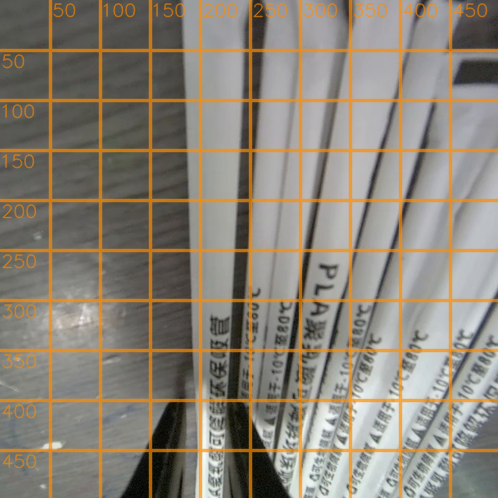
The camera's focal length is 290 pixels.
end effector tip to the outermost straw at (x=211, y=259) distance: 52 millimeters
